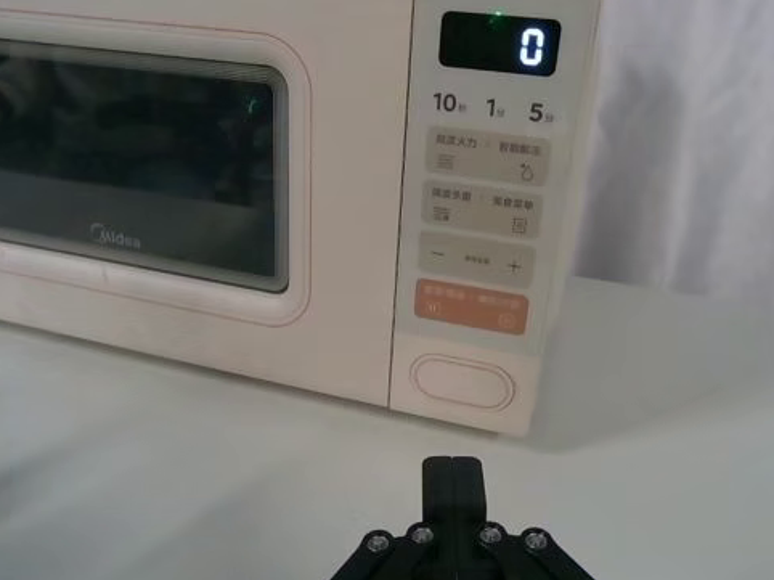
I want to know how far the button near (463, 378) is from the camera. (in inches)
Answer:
Its depth is about 13.5 inches.
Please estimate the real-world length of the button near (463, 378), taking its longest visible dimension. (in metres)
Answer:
I'd put the button near (463, 378) at 0.057 metres.
